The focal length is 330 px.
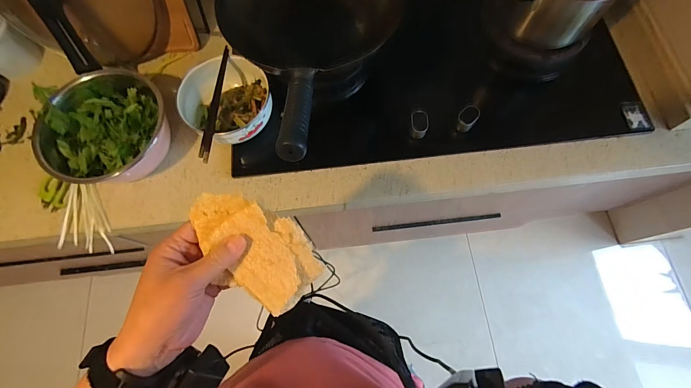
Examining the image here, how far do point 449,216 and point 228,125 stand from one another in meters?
0.64

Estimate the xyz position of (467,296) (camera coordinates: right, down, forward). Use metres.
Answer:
(0.480, 0.405, 1.295)

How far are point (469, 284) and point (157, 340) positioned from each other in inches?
49.64

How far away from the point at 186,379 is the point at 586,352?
146.2 centimetres

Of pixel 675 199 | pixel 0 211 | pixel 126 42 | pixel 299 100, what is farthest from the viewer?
pixel 675 199

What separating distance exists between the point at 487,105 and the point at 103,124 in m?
0.88

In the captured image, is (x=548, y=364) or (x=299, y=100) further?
(x=548, y=364)

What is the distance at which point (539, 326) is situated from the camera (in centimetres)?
125.3

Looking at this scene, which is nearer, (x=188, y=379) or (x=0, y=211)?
(x=188, y=379)

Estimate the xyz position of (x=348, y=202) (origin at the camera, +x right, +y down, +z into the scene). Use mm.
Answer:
(6, 16, 638)

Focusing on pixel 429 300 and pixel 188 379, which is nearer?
pixel 188 379

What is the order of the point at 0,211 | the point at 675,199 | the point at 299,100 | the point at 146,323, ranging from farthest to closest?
the point at 675,199
the point at 0,211
the point at 299,100
the point at 146,323

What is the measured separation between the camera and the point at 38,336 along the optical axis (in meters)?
1.46

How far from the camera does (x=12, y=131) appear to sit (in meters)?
0.69

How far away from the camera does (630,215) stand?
4.246ft

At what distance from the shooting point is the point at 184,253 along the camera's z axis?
0.956 feet

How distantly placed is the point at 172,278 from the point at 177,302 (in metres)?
0.02

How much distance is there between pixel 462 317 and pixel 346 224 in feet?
2.18

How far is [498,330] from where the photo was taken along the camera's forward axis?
1.26 m

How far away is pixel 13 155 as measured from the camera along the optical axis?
26.73 inches

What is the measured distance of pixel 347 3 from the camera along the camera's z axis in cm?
64.9

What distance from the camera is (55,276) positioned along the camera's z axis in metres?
1.07

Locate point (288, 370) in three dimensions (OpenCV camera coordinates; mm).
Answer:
(-61, 189, 351)
